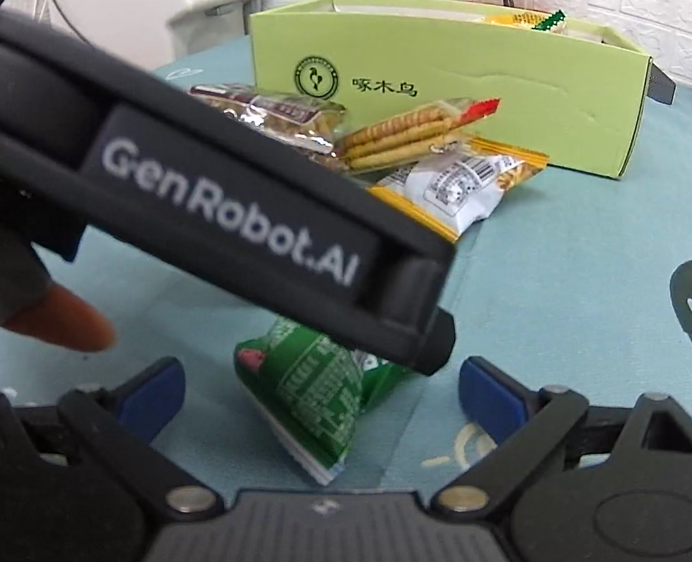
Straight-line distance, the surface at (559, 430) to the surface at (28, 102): 9.8cm.
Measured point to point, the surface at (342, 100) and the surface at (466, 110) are 12.4cm apart.
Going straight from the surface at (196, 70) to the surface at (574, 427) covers 58.0cm.
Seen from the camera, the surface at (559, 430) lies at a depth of 7.6cm.
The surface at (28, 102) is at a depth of 4.4cm.
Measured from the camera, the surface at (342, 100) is 32.3cm away.
